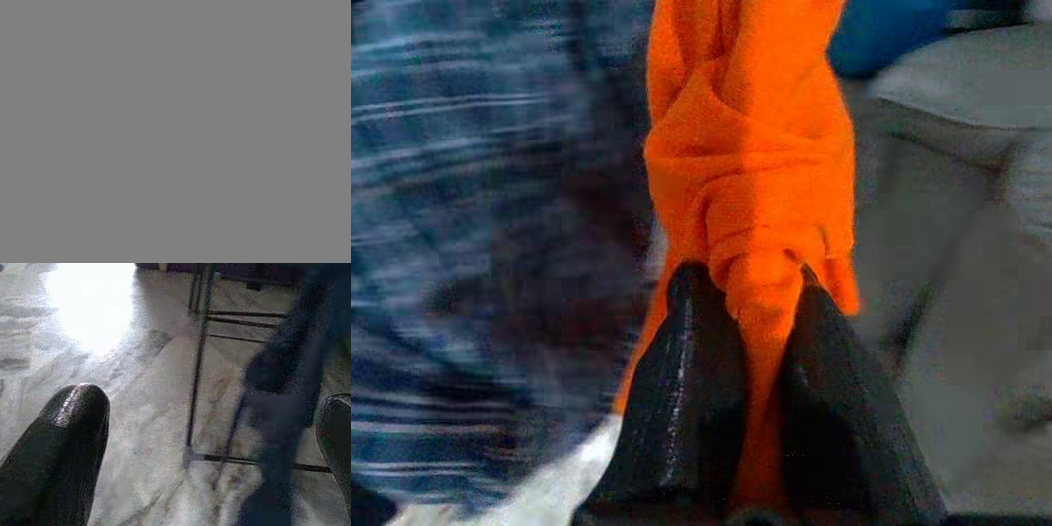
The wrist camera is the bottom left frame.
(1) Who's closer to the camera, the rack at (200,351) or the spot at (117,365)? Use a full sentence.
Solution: Depth-wise, of the rack at (200,351) and the spot at (117,365), the nearer is the rack at (200,351).
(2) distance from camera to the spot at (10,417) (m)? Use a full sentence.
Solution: From where the picture was taken, the spot at (10,417) is about 1.026 m away.
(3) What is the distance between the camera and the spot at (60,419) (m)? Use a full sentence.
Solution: The z-distance from the camera to the spot at (60,419) is 0.077 m.
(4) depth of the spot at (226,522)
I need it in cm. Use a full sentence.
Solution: The spot at (226,522) sits 85.9 cm from the camera.
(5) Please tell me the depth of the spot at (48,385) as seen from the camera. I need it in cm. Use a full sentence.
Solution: Measured from the camera, the spot at (48,385) is 113.5 cm away.
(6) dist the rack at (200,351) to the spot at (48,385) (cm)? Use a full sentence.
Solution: The rack at (200,351) and the spot at (48,385) sit about 52.6 cm from each other.
